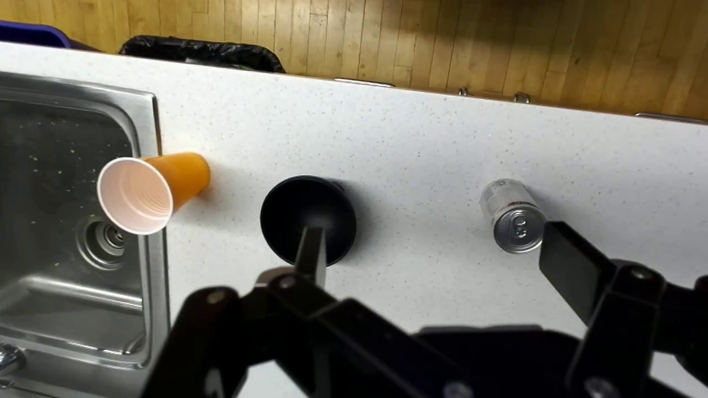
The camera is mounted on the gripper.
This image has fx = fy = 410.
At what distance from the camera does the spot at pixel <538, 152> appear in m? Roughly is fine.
0.49
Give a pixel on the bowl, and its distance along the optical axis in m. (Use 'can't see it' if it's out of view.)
<298, 212>, 0.54 metres
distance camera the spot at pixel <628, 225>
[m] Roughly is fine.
0.50
